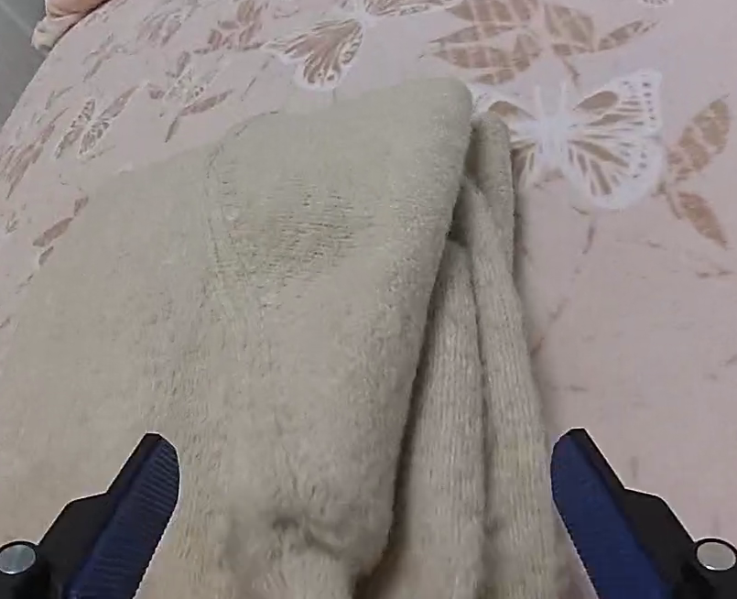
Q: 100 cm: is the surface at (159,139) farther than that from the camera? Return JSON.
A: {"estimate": false}
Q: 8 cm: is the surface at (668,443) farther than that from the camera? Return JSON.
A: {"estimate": true}
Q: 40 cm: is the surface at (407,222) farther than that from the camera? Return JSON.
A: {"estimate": false}
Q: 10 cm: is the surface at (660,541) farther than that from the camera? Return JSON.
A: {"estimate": false}
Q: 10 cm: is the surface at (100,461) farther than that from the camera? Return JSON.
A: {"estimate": true}
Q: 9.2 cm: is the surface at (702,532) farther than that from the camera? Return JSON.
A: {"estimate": true}
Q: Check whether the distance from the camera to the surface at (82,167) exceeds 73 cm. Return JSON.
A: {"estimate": false}
